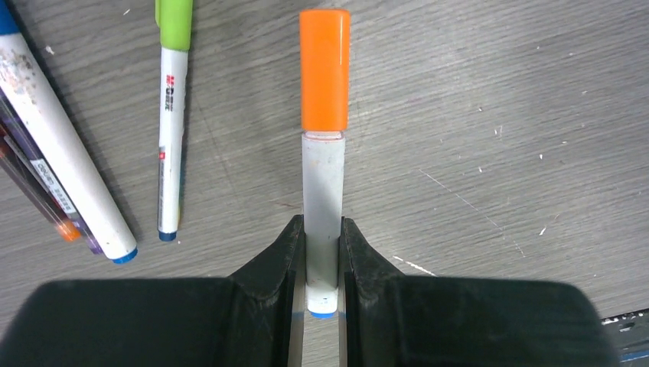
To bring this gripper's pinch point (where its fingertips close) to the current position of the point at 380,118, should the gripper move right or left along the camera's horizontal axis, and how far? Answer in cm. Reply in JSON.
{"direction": "right", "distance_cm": 3.0}

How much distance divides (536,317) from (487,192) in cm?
17.5

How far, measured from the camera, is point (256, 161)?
167 millimetres

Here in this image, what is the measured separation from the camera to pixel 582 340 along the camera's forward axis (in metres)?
0.031

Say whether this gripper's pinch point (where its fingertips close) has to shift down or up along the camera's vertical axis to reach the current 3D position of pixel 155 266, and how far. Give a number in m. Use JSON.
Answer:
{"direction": "down", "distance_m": 0.030}

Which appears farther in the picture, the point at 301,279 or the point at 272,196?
the point at 272,196

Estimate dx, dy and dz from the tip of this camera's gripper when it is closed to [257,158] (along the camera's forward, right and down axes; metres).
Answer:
(0.017, -0.031, -0.031)

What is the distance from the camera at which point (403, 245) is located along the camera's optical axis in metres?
0.206

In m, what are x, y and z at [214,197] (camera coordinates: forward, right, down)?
(0.176, -0.058, 0.006)

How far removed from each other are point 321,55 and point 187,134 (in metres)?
0.101

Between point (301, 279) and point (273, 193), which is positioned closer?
point (301, 279)

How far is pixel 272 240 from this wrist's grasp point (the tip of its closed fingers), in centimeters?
5.4

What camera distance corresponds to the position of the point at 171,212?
0.549 ft

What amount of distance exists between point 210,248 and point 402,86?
0.138 metres

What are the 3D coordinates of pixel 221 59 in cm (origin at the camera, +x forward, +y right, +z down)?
(14.1, -4.4, -5.4)

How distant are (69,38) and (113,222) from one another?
0.278 feet

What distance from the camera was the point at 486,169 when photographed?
7.17 inches

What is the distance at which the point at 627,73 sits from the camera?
0.161 meters

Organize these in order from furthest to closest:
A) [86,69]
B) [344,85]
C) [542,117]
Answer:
[542,117], [86,69], [344,85]

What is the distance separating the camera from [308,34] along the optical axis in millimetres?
78

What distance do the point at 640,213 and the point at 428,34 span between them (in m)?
0.190

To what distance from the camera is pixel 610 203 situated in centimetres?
20.4

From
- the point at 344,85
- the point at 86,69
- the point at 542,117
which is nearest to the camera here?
the point at 344,85

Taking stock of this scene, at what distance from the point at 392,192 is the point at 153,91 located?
12.9cm

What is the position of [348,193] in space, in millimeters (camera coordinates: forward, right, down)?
(182, 13, 4)

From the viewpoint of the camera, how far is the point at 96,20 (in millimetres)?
129

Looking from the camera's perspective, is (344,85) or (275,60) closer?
(344,85)
